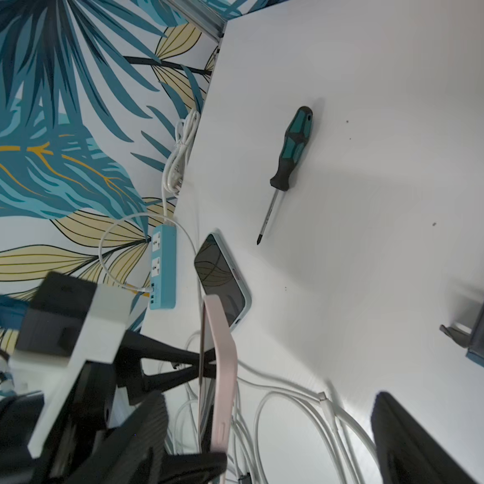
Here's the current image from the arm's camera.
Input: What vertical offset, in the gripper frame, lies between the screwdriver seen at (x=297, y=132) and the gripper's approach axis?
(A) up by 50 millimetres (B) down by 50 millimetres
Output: A
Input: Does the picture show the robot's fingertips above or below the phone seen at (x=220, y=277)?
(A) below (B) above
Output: A
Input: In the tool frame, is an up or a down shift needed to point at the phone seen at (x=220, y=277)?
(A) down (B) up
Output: A
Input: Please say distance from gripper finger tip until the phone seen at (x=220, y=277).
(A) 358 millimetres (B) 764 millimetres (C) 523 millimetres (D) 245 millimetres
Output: A
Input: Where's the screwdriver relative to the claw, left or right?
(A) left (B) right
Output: B
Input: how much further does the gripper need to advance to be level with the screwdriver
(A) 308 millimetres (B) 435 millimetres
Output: A
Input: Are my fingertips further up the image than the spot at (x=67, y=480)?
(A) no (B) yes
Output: B
